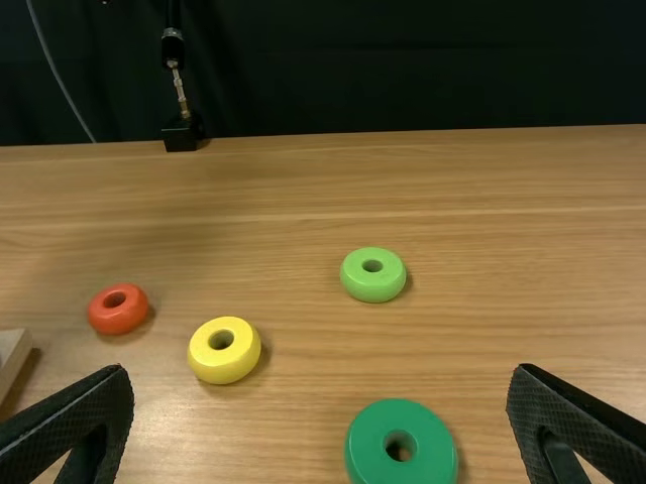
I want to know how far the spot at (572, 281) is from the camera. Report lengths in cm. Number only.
31.7
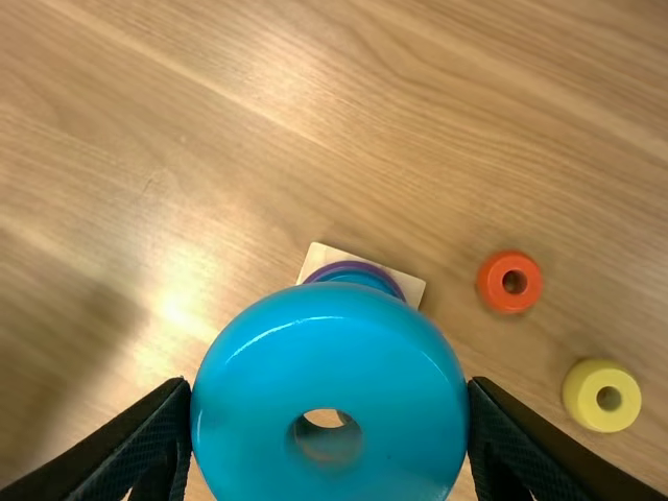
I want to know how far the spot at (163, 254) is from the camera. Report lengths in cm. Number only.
30.0
